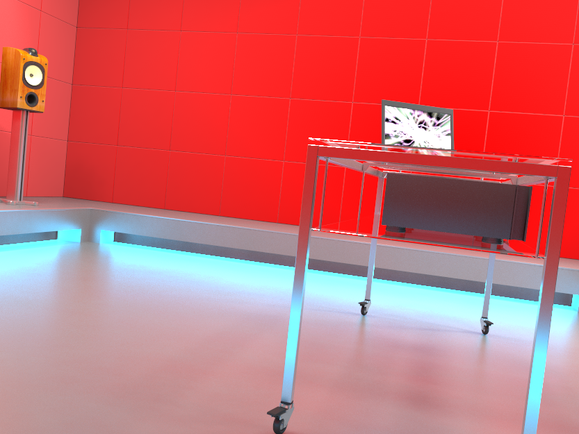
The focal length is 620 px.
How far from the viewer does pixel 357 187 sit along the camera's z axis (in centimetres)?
479

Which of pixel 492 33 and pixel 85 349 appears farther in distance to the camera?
pixel 492 33

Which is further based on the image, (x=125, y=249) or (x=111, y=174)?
(x=111, y=174)

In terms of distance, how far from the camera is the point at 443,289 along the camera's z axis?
400 cm

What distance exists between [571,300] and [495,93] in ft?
5.16

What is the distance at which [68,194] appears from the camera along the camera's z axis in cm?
543

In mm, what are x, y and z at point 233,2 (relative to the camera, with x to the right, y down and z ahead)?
(-452, -1744, 4997)

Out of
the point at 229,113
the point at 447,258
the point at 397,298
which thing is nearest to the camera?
the point at 397,298

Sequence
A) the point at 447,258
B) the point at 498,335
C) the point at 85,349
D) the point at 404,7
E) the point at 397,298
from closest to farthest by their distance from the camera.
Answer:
1. the point at 85,349
2. the point at 498,335
3. the point at 397,298
4. the point at 447,258
5. the point at 404,7

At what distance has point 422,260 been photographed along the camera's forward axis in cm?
391

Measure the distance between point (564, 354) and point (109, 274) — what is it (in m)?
2.20

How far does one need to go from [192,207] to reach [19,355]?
3.39 meters

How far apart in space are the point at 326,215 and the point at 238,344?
2.78 metres

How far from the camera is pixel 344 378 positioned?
6.29 feet

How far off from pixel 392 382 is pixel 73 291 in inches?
60.4

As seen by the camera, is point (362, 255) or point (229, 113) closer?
point (362, 255)

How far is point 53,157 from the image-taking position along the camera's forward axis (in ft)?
17.2

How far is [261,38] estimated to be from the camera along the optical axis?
4.95 m

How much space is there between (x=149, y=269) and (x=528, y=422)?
2.62 metres

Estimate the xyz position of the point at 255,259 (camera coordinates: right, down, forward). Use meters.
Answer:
(-0.24, 0.30, 4.38)

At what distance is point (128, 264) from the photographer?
3634mm

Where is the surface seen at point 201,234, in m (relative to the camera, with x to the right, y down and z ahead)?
(-0.61, 0.12, 4.27)

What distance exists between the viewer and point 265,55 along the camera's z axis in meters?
4.95
